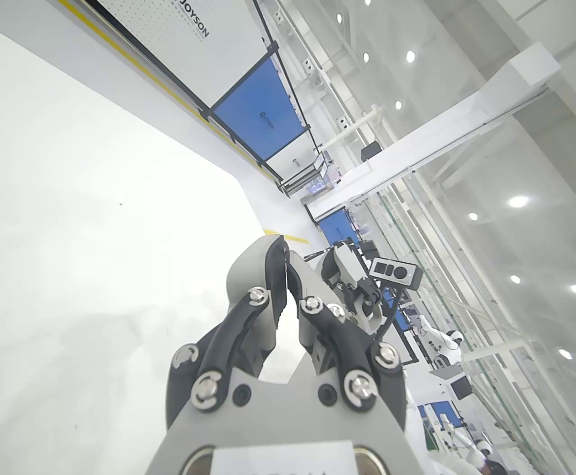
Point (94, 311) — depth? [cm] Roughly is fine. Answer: 19 centimeters
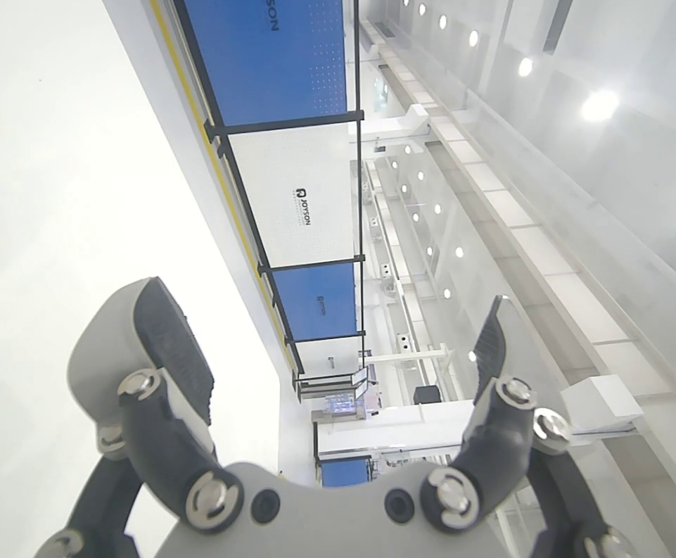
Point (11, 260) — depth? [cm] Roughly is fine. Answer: 18 centimeters
